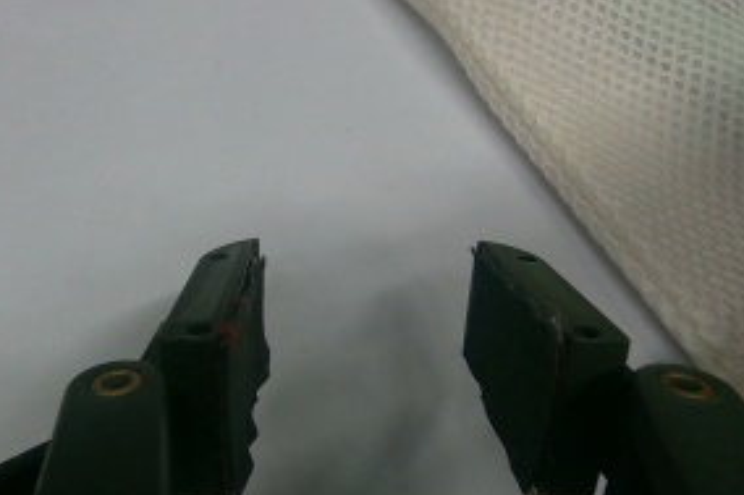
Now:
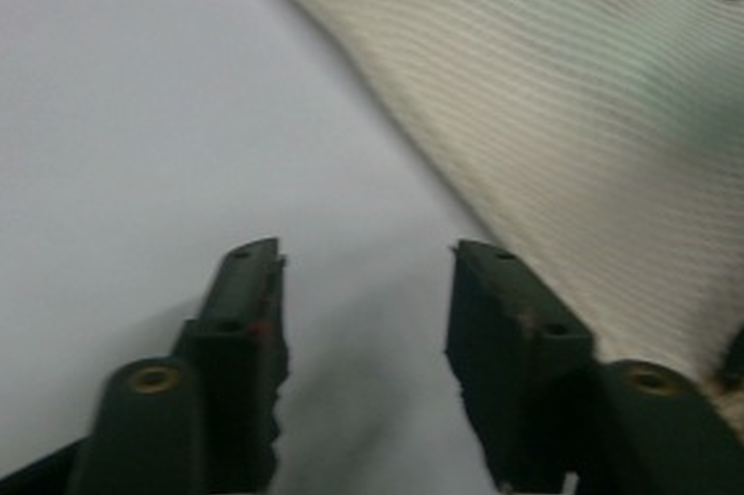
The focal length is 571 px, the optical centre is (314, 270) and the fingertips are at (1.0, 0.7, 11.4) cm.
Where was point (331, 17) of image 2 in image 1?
[431, 6]
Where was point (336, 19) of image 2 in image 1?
[437, 8]
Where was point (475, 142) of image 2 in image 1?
[575, 139]
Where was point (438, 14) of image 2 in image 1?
[543, 7]
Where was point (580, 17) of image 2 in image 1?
[691, 16]
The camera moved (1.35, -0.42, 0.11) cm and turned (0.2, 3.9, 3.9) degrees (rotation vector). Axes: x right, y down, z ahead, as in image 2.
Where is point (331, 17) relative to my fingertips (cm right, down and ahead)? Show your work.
Match in image 1: (431, 6)
Lens distortion: small
Corrected for the turn = (431, 6) rotated by (-0.2, -3.9, -3.9) degrees = (373, 5)
Shift in x = 373 - 331 = 42 px
Pixels from centre = 373 - 314 = 59 px
Depth = (focal length × move right - pixels from centre × move ahead) / shift = (571 × 1.35 - 59 × 0.11) / 42 = (770.85 - 6.49) / 42 = 764.36 / 42 = 18.2 cm
Right of the camera = (x - centre x) × depth / focal length = (331 - 314) × 18.2 / 571 = 0.5 cm
Down from the camera = (y - centre y) × depth / focal length = (17 - 270) × 18.2 / 571 = -8.1 cm
Offset = (right, down, depth) - fingertips = (0.5, -8.1, 18.2) - (1.0, 0.7, 11.4) = (-0.5, -8.8, 6.8) cm
Would the fingertips close on that exact spot? no
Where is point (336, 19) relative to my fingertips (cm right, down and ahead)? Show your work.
Match in image 1: (437, 8)
Lens distortion: small
Corrected for the turn = (437, 8) rotated by (-0.2, -3.9, -3.9) degrees = (379, 7)
Shift in x = 379 - 336 = 43 px
Pixels from centre = 379 - 314 = 65 px
Depth = (focal length × move right - pixels from centre × move ahead) / shift = (571 × 1.35 - 65 × 0.11) / 43 = (770.85 - 7.15) / 43 = 763.7 / 43 = 17.8 cm
Right of the camera = (x - centre x) × depth / focal length = (336 - 314) × 17.8 / 571 = 0.7 cm
Down from the camera = (y - centre y) × depth / focal length = (19 - 270) × 17.8 / 571 = -7.8 cm
Offset = (right, down, depth) - fingertips = (0.7, -7.8, 17.8) - (1.0, 0.7, 11.4) = (-0.3, -8.5, 6.4) cm
Would the fingertips close on that exact spot? no
